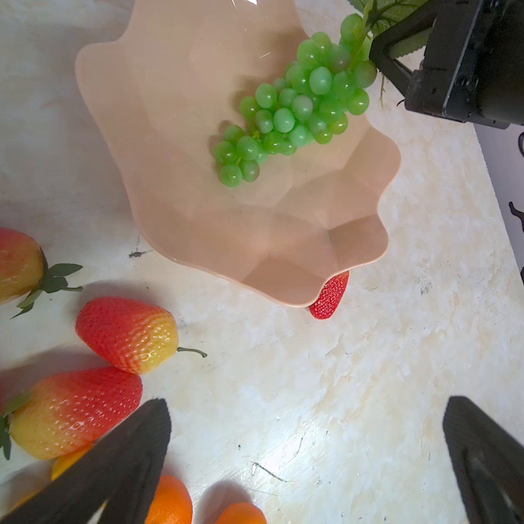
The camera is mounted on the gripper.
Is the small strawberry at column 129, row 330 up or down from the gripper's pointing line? down
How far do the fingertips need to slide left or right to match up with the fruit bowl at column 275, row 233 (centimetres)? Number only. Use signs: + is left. 2.4
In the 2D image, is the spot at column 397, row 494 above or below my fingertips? below
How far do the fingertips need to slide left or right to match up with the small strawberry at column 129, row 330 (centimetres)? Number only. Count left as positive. 10.6
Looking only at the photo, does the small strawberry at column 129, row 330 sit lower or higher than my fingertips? higher
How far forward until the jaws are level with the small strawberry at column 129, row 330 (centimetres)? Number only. 7.7
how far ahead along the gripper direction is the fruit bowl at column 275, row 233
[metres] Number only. 0.177
